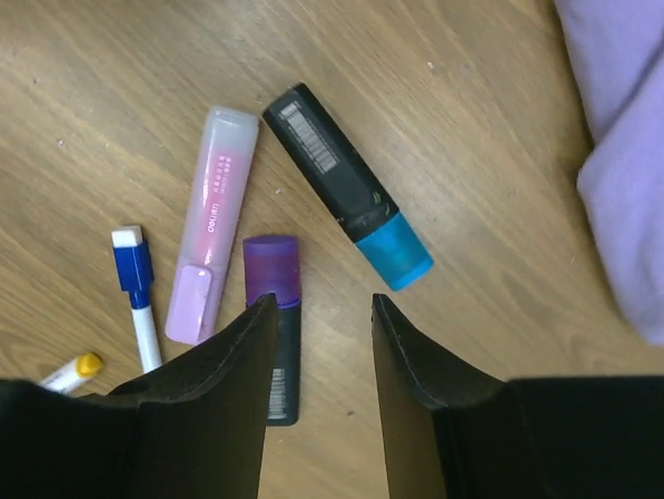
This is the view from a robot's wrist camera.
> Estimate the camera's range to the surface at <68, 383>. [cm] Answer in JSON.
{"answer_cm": 23}
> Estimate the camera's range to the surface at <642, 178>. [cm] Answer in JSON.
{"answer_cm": 18}
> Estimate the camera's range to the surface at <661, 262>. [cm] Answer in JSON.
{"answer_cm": 19}
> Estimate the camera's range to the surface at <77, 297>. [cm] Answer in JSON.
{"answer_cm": 23}
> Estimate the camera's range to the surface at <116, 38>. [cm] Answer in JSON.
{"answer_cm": 19}
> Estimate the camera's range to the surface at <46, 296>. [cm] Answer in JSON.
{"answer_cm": 23}
